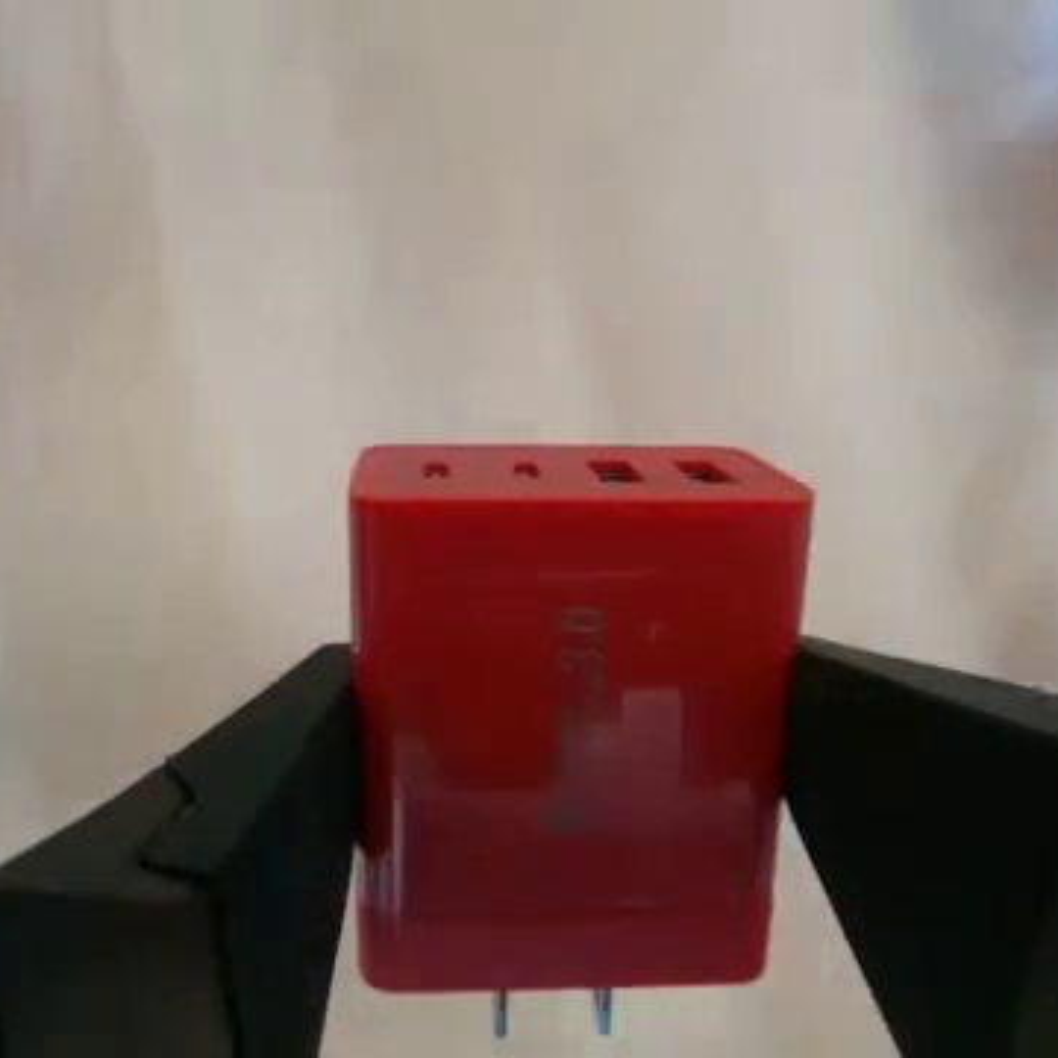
The estimated width of the red block at <577, 733> is 4.1 cm.
